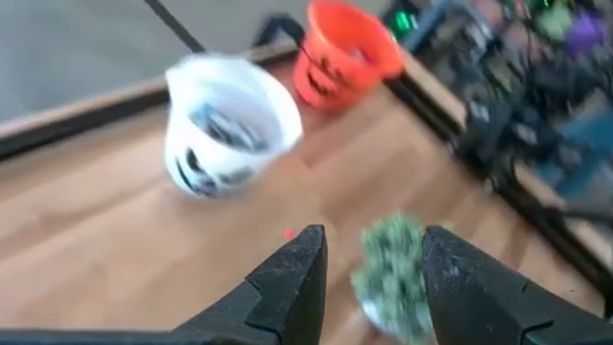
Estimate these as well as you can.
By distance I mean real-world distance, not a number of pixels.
The Euclidean distance from the point at (185, 167) to the point at (292, 337) measures 45.2 centimeters.
The distance from the camera to the point at (415, 24) minus the distance to the point at (292, 337) comes out to 218.5 centimeters.
In the real scene, the point at (415, 24) and the point at (174, 60) are separated by 123.8 centimeters, point to point.
